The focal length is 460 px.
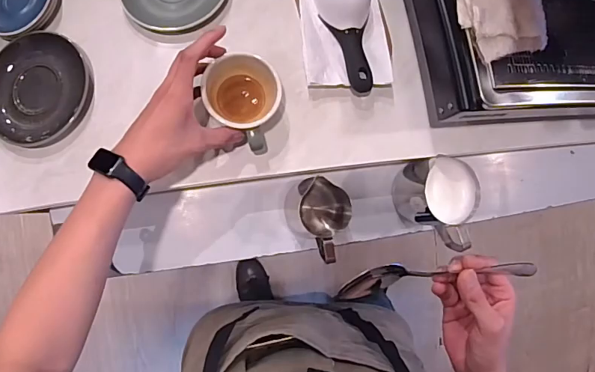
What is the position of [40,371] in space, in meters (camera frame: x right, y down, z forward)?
(-0.215, 0.159, 0.324)

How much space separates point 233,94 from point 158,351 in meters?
1.133

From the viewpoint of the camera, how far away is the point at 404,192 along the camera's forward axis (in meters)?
0.654

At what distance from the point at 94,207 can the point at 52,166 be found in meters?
0.182

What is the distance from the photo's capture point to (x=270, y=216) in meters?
0.626

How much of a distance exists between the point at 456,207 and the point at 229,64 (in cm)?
33.7

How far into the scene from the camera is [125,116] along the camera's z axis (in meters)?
0.545

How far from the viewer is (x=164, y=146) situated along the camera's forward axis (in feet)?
1.450

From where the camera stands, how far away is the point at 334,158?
0.571 m

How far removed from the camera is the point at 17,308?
0.342m

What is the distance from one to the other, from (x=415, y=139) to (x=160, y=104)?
12.86 inches

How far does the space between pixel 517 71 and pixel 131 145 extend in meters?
0.427

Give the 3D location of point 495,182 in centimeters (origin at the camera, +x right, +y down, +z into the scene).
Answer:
(31.7, -0.9, 68.7)

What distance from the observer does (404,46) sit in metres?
0.591

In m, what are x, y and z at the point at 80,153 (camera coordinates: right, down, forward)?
(-0.270, -0.043, 0.533)

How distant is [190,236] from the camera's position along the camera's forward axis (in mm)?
617

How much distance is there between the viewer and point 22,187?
518mm

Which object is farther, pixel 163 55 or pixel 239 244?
pixel 239 244

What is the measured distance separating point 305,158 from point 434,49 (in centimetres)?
20.5
